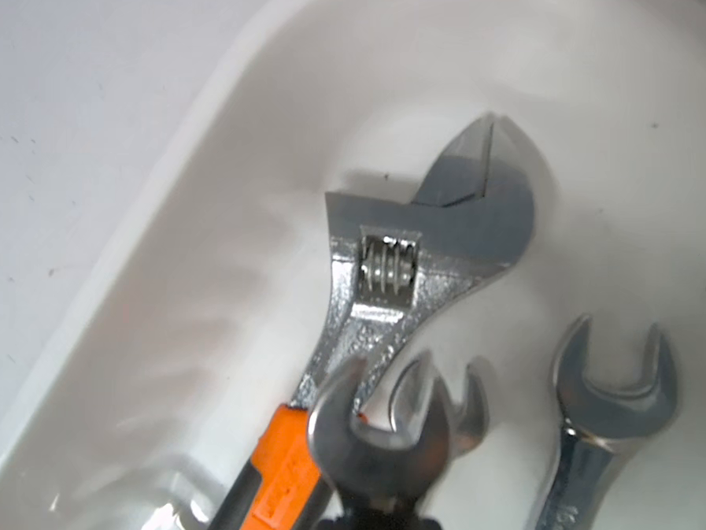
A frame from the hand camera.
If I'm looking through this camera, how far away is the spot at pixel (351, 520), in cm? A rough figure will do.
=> 8 cm
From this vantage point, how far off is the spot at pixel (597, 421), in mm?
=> 138 mm
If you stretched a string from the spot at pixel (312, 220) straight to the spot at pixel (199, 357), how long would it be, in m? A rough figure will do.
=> 0.05 m
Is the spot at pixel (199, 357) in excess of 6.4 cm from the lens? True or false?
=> true
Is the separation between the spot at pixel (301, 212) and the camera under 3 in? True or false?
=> false
